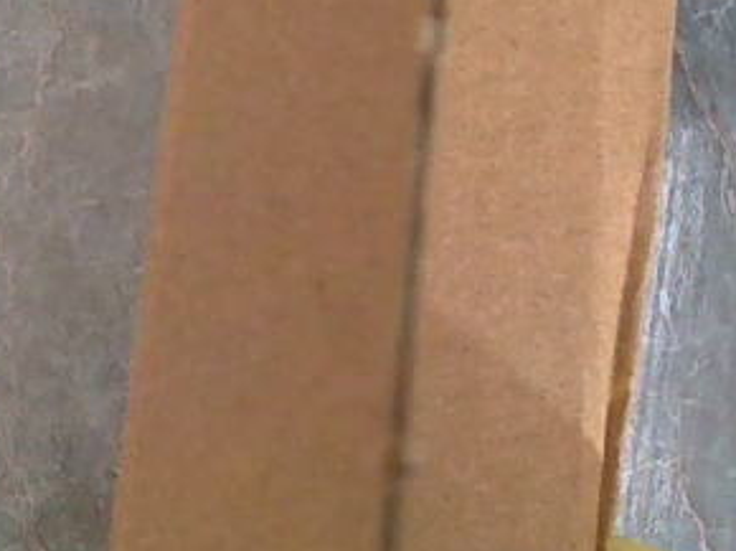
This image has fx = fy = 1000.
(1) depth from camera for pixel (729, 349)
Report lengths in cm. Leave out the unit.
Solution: 24.0
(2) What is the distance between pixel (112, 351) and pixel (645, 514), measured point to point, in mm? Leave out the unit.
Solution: 123
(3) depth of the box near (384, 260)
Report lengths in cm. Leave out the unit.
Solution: 7.5
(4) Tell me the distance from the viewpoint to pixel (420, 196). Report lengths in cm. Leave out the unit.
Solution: 7.6
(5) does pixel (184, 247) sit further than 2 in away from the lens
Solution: yes
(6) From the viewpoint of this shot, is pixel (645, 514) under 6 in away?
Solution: no
